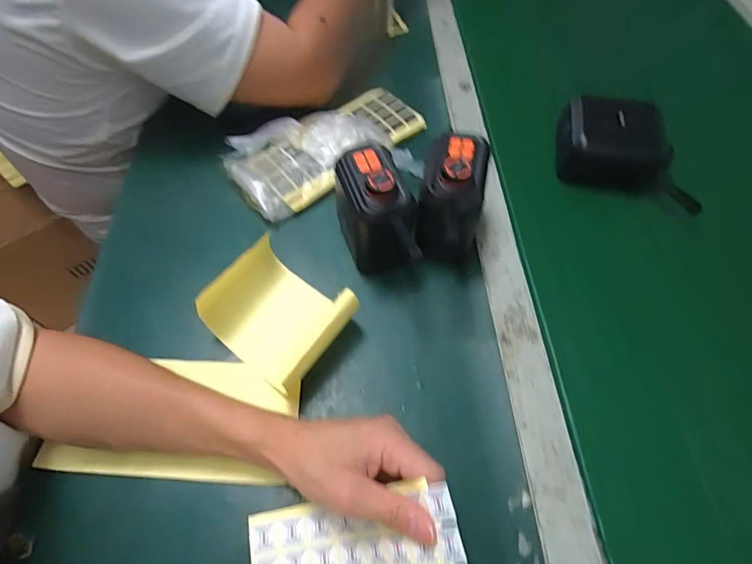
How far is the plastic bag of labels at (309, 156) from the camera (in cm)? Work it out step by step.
Endpoints: (240, 192), (411, 107)
Real size: about 22.5 cm
Size in the image = sqrt((411 - 240)^2 + (192 - 107)^2) = 191 px
Focal length: about 430 px
Distance = focal length * real size / size in the image = 430 * 22.5 / 191 = 50.7 cm
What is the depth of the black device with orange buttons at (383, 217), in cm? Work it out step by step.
Endpoints: (357, 147), (397, 268)
Real size: about 11.9 cm
Size in the image = sqrt((397 - 357)^2 + (268 - 147)^2) = 127 px
Distance = focal length * real size / size in the image = 430 * 11.9 / 127 = 40.3 cm
